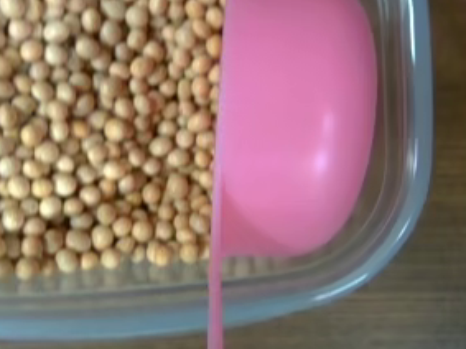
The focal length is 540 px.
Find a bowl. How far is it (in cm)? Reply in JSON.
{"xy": [139, 300], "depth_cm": 14.2}
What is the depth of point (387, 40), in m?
0.141
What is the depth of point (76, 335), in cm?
13.7
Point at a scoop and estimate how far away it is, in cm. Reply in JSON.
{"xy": [297, 89], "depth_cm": 8.7}
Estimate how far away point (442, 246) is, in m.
0.219
